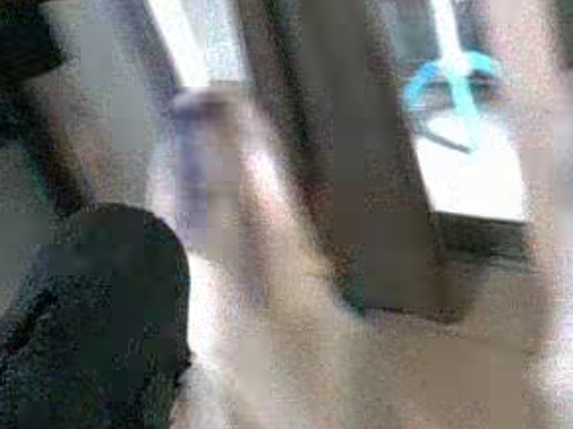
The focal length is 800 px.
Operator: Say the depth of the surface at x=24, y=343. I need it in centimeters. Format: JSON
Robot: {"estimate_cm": 7.7}
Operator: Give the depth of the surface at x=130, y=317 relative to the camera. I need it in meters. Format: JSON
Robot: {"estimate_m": 0.086}
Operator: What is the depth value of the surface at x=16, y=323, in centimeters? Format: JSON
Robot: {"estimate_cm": 8.0}
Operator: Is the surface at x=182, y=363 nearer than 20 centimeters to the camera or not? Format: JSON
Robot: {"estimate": true}
